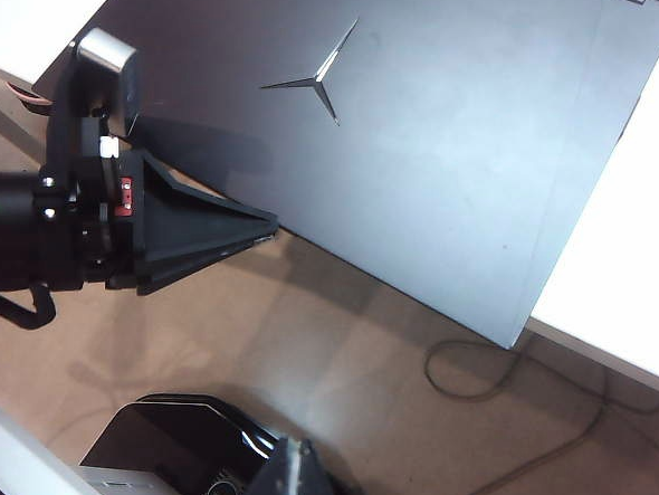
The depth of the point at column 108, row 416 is 105.4 cm.
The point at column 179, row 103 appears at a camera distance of 34.2 cm.
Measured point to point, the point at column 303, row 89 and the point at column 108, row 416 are 95.2 cm apart.
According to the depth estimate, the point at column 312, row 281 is 108.0 cm from the camera.
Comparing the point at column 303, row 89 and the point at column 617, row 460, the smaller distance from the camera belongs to the point at column 303, row 89.
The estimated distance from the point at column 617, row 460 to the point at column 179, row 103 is 94.2 cm.
